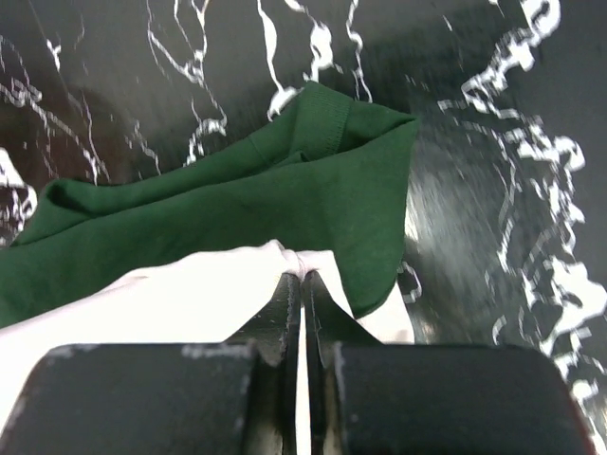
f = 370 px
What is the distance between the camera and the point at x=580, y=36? 17.5 centimeters
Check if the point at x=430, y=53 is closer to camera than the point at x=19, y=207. Yes
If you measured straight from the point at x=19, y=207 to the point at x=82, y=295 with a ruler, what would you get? 8.1 centimeters
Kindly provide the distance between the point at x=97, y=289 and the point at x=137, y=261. 3.5 centimeters
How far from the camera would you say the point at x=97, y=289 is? 22.6 centimeters
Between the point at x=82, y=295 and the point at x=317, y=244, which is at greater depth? The point at x=82, y=295
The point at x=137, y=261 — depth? 21.9 centimeters
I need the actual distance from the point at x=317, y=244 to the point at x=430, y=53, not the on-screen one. 11.3 centimeters
